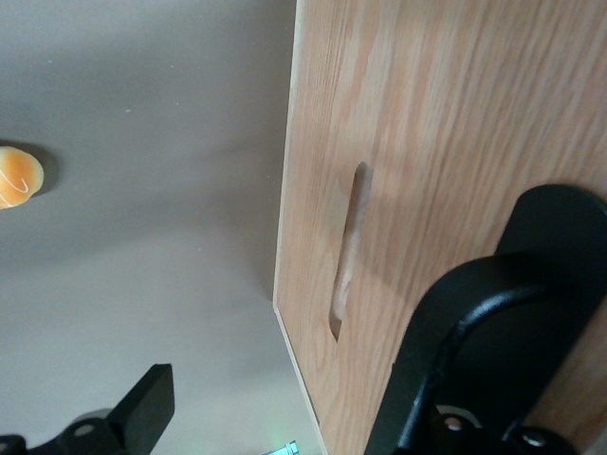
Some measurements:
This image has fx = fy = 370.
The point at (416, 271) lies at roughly 16 cm from the camera.
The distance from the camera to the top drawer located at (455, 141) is 13 cm.
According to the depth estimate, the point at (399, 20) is 16 cm from the camera.
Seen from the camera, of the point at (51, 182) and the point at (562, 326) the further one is the point at (51, 182).
